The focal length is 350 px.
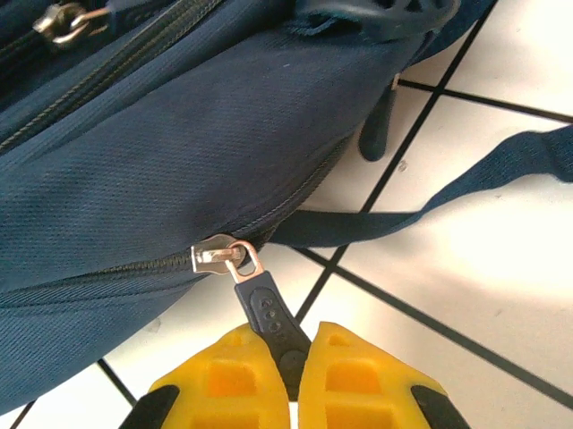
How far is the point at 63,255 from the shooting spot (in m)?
0.08

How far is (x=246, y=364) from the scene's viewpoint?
0.233ft

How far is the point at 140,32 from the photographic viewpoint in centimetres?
8.5

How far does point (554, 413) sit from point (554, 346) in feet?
0.07

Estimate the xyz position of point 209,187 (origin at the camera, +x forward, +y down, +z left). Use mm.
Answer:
(85, -7, 18)

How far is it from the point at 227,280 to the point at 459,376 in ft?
0.34

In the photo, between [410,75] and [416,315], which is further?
[410,75]

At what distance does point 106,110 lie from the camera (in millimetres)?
78

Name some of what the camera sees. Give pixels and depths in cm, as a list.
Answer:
- silver slider (218,256): 9.5 cm
- loose bag strap (430,201): 14.7 cm

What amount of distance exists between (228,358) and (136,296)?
43 mm

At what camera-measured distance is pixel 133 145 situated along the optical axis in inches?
2.97

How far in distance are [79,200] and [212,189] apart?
2.8cm

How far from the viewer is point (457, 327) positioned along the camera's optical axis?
0.418 feet

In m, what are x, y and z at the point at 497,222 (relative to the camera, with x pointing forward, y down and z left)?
(0.137, 0.002, -0.082)

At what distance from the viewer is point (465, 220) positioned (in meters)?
0.14

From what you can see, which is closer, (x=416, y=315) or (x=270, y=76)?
(x=270, y=76)

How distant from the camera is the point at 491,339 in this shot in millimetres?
122

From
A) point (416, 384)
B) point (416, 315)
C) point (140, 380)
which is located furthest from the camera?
point (140, 380)
